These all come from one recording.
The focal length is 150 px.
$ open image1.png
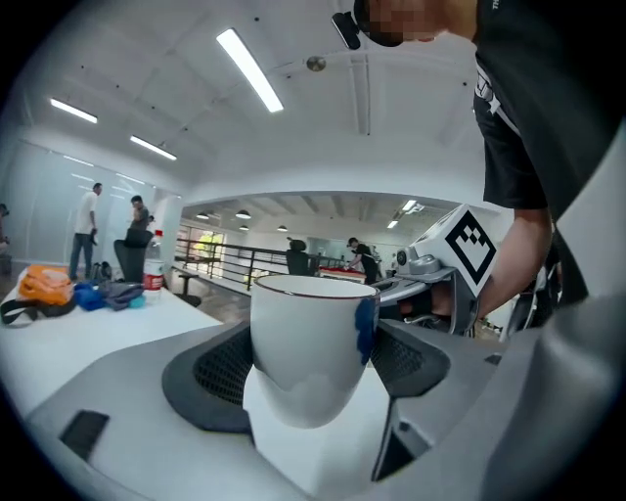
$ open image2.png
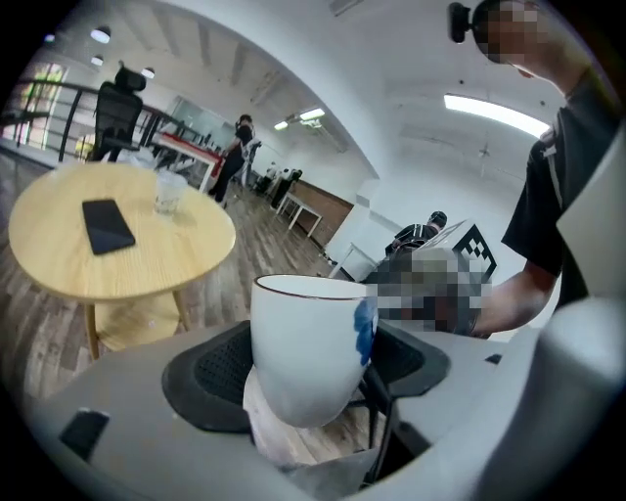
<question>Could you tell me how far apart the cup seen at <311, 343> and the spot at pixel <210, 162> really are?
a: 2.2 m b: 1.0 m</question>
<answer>a: 2.2 m</answer>
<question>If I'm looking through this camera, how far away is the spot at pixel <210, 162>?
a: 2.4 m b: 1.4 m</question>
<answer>b: 1.4 m</answer>
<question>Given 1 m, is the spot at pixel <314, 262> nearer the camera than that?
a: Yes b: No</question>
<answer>b: No</answer>
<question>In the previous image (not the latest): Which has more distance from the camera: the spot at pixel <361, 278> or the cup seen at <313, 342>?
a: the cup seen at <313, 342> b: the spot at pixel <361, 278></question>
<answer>b: the spot at pixel <361, 278></answer>
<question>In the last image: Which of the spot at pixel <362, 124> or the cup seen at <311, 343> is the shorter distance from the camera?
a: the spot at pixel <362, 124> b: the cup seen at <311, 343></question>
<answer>b: the cup seen at <311, 343></answer>
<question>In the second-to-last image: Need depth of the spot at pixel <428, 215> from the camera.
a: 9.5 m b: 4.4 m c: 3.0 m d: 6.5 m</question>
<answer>b: 4.4 m</answer>
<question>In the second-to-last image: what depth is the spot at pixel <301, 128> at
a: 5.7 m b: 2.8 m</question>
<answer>b: 2.8 m</answer>
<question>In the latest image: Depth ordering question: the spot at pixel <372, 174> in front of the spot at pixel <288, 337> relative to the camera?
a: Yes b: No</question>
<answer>b: No</answer>
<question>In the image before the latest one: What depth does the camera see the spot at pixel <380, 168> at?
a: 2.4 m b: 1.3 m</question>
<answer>a: 2.4 m</answer>
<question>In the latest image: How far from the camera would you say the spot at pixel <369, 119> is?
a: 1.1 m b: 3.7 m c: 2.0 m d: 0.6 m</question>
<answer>c: 2.0 m</answer>
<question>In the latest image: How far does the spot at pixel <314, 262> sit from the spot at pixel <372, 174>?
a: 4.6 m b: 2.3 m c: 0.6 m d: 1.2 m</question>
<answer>b: 2.3 m</answer>
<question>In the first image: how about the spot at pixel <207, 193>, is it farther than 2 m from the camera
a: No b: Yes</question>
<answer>b: Yes</answer>
